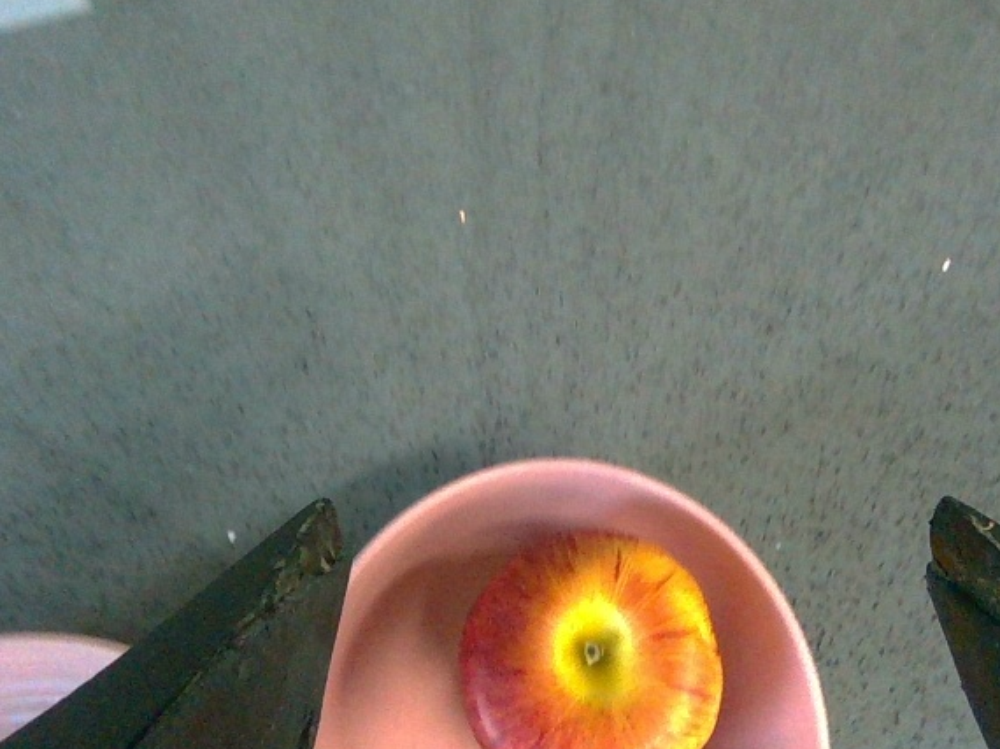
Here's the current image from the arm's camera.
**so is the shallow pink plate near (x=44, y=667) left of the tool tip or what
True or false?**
True.

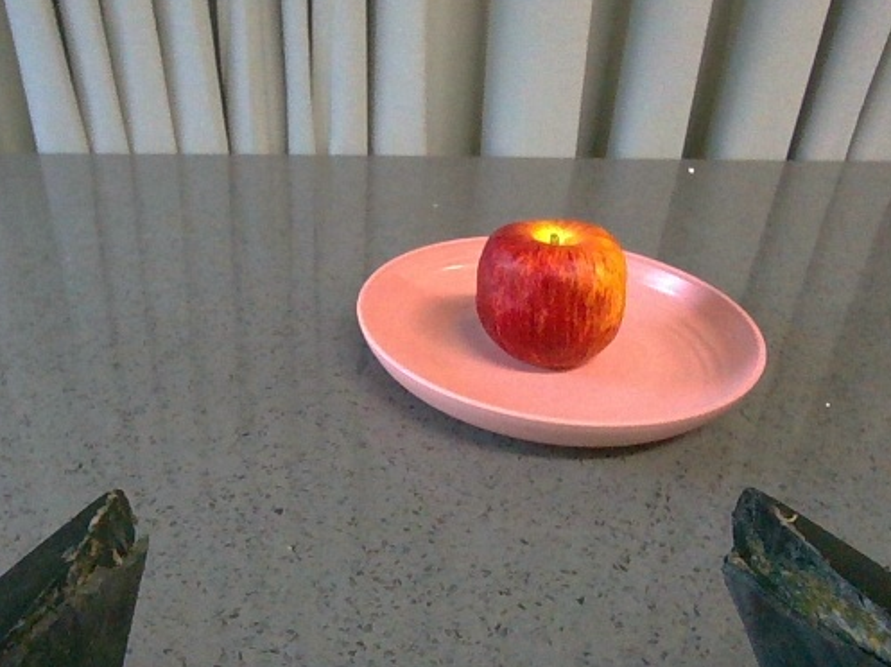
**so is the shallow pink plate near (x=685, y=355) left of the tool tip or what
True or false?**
False.

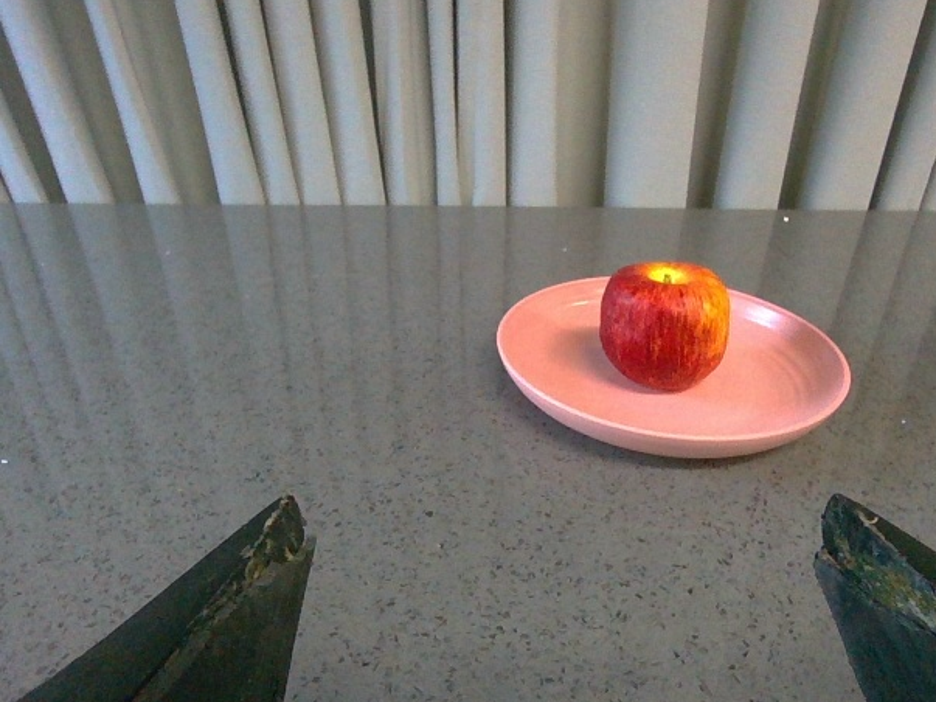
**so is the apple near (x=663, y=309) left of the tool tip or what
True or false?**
False.

